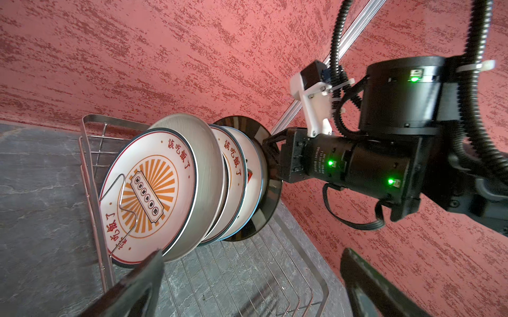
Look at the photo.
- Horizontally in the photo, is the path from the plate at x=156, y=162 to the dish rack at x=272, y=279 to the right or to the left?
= right
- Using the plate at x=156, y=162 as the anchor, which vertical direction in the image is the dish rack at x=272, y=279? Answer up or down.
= down
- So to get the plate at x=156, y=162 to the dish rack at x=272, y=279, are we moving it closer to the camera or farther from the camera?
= farther
